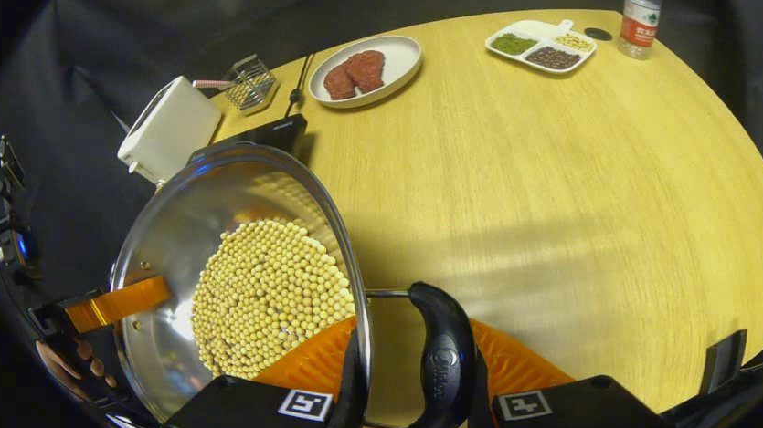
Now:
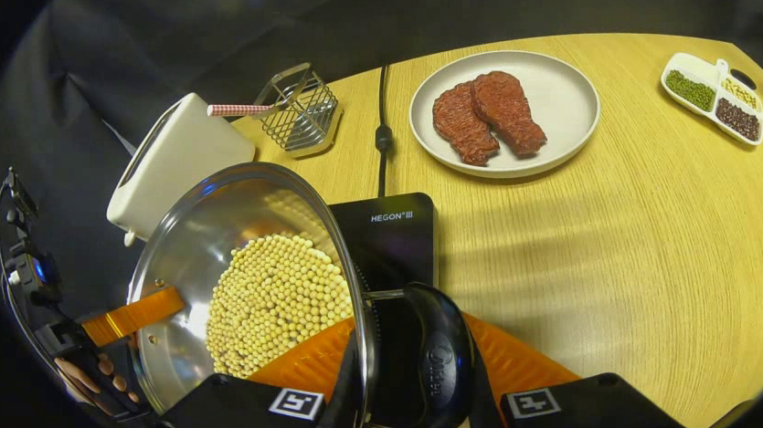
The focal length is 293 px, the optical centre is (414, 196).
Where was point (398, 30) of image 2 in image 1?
[319, 29]
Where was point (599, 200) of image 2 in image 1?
[406, 114]
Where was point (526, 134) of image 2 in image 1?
[368, 83]
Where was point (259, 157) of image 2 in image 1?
[224, 119]
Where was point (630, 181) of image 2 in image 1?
[431, 102]
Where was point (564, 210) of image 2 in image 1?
[381, 121]
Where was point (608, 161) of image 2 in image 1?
[420, 93]
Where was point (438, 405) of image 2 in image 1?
on the gripper
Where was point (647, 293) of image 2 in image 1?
[425, 160]
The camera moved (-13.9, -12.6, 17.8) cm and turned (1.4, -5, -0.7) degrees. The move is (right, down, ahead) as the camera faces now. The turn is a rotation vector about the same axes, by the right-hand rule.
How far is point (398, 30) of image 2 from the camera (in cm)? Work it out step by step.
Same point in image 1: (319, 29)
Lens distortion: too large to triangulate
Estimated depth ≈ 40.2 cm
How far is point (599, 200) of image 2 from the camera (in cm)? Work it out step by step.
Same point in image 1: (406, 114)
Lens distortion: too large to triangulate
Estimated depth ≈ 22.3 cm
